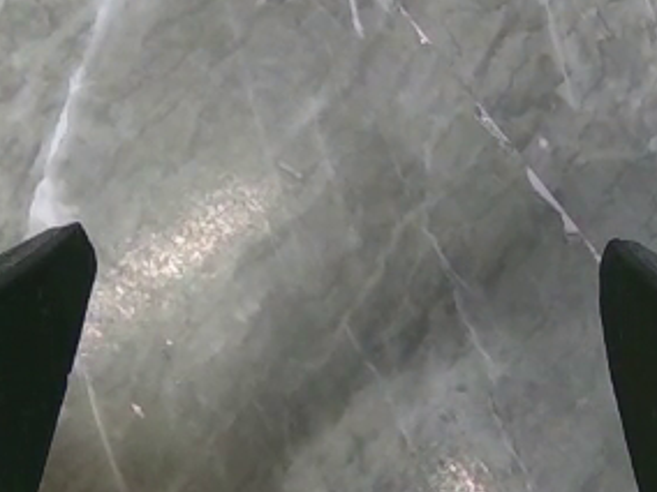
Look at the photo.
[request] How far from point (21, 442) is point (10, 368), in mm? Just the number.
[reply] 11
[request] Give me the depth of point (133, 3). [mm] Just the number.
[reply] 254
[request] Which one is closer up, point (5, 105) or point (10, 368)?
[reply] point (10, 368)
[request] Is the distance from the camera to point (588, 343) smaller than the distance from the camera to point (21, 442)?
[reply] no
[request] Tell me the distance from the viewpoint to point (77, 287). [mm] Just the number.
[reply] 145
